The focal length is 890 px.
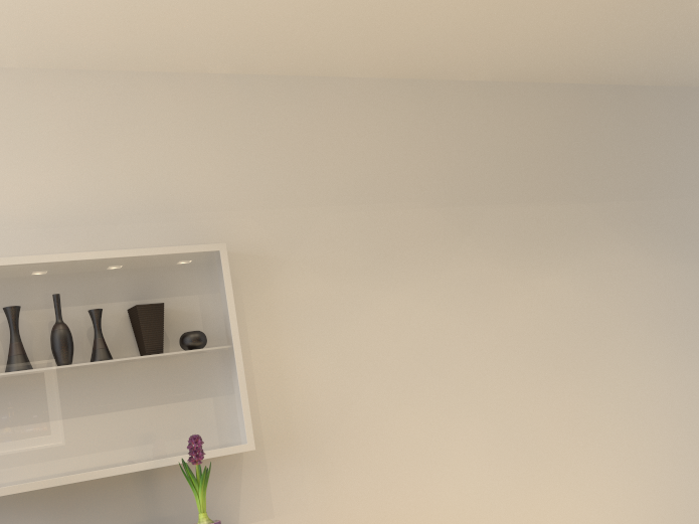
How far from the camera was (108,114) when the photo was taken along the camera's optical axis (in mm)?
4085

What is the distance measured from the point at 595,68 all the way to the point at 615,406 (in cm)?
193

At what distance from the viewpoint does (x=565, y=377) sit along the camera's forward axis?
4.84 metres

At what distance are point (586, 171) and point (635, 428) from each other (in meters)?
1.52

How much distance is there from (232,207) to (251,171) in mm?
211

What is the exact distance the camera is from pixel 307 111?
451 cm

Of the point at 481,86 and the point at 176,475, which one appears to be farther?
the point at 481,86

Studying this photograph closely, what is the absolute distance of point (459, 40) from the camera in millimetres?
4384

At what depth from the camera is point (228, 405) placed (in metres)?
3.86

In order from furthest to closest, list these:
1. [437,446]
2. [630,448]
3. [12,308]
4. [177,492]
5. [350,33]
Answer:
[630,448] > [437,446] > [350,33] > [177,492] > [12,308]

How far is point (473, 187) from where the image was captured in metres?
4.84

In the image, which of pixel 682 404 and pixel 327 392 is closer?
pixel 327 392

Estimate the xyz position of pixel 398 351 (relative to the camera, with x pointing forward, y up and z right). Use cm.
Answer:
(444, -45, 25)

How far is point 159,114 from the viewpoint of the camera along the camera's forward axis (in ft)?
13.7

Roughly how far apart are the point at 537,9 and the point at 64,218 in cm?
233

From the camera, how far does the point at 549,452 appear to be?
4695mm

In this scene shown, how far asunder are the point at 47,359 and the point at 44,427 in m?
0.27

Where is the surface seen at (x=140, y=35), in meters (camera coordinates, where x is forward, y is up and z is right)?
(3.82, 0.95, -0.87)

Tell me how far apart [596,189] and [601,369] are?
1065 mm

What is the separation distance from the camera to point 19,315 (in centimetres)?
359

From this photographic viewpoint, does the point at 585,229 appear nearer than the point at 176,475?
No

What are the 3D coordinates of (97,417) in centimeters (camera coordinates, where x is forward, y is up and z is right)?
(363, -63, -102)

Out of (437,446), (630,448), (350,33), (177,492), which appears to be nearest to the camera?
(177,492)
